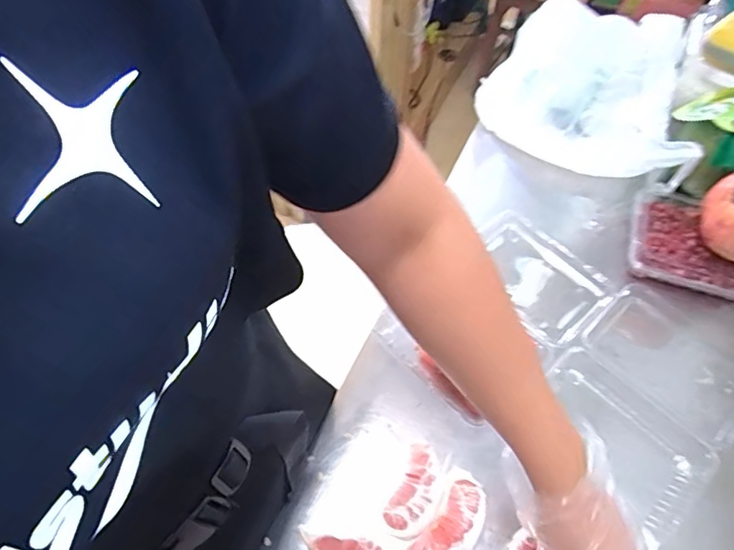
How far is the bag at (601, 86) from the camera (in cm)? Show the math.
Edges: (475, 92), (675, 92)
Physical size ≈ 29.8 cm
Size in pixels = 675 − 475 = 200 px
Focal length ≈ 510 px
Depth = focal length × physical size / size in pixels = 510 × 29.8 / 200 = 76.0 cm
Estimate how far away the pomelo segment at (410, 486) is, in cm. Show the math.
Edges: (433, 450), (394, 536)
Physical size ≈ 9.1 cm
Size in pixels = √((433 − 394)² + (536 − 450)²) = 94 px
Depth = focal length × physical size / size in pixels = 510 × 9.1 / 94 = 49.4 cm
